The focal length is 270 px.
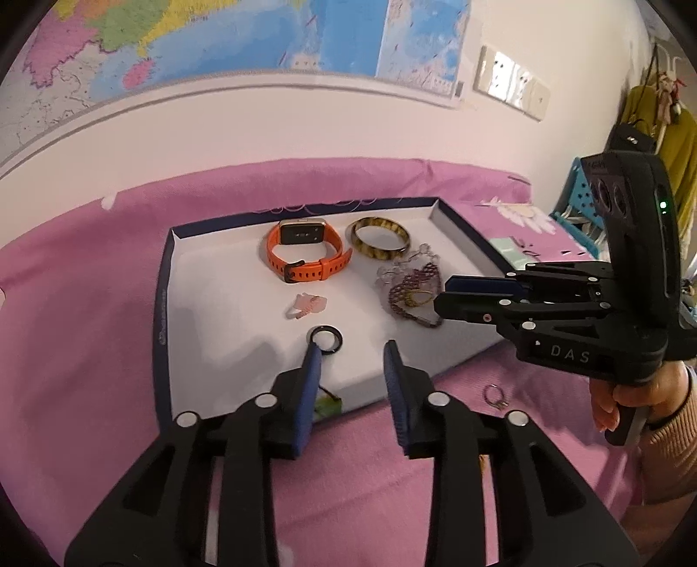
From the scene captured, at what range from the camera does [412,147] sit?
0.357 meters

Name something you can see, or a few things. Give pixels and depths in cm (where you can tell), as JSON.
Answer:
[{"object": "silver ring", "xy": [494, 396]}, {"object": "watch", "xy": [304, 253], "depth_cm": 23.8}]

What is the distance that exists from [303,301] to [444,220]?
7.99 inches

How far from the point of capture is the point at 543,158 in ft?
1.639

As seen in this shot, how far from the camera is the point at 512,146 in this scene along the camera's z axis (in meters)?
0.432

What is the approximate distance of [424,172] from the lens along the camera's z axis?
14.69 inches

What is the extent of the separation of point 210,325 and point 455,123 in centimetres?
43.1

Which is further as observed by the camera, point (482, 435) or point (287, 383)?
point (287, 383)

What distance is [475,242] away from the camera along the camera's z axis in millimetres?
267

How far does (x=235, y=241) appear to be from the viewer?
23.0 cm

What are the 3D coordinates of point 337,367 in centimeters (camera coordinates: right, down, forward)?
(-0.8, 5.5, 16.6)

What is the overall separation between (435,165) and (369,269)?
25.2 cm

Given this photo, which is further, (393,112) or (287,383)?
(393,112)

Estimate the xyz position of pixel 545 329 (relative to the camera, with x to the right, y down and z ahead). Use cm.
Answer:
(9.3, 2.3, 10.2)

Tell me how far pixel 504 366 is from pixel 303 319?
0.537ft

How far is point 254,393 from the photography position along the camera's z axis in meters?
0.143

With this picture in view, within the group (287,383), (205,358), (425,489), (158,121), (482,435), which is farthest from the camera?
(158,121)

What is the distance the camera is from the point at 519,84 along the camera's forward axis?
12.54 inches
